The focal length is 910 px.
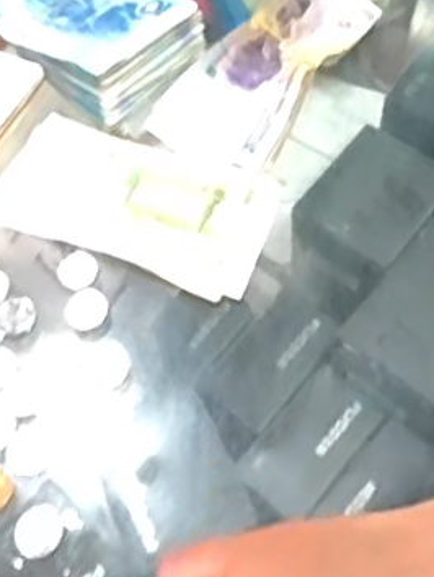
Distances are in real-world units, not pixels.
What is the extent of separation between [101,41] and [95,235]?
106 mm

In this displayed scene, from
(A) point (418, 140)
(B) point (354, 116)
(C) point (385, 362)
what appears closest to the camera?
(C) point (385, 362)

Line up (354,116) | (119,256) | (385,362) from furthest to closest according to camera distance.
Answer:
(354,116) → (385,362) → (119,256)

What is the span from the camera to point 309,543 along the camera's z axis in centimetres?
27.3

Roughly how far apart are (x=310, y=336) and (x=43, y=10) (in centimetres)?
23.5

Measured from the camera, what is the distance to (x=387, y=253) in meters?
0.490

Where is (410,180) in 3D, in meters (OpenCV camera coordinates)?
(0.107, -0.061, 0.508)

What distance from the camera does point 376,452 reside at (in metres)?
0.481

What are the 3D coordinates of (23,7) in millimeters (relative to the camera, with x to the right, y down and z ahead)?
(-108, -157, 494)

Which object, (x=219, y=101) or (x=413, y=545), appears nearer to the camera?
(x=413, y=545)

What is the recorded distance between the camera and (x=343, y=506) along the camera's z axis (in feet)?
1.540

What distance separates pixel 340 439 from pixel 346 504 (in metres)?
0.033

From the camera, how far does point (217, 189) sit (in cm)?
43.8

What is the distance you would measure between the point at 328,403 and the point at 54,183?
18.5 cm

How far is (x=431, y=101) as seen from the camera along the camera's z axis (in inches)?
20.35

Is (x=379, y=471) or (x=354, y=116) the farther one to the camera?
(x=354, y=116)

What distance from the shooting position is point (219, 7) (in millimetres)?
714

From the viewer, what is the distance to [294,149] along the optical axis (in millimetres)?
683

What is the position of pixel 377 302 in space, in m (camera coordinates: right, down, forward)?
(0.083, 0.007, 0.478)

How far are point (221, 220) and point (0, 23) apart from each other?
179mm

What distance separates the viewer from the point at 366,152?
520mm

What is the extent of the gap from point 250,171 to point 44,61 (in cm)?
12.9

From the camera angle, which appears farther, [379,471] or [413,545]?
[379,471]
